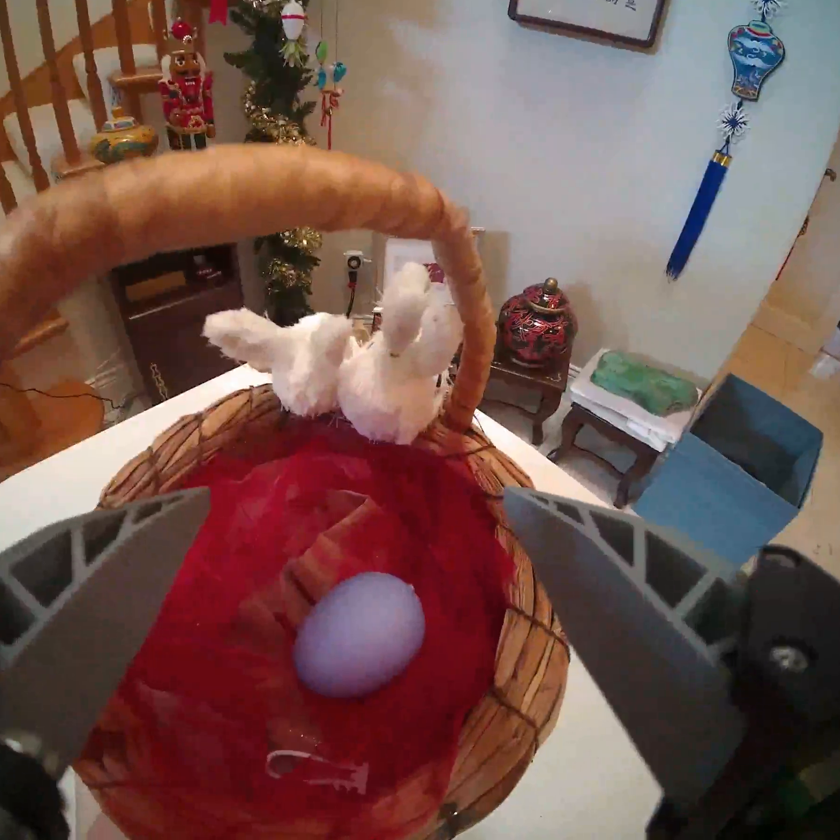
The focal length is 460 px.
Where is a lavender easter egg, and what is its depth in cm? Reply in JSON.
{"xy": [359, 633], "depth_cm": 15.5}
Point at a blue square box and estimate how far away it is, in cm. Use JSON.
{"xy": [726, 495], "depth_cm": 97.7}
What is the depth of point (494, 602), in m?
0.191
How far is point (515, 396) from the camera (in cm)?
137.5
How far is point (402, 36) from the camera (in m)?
1.129
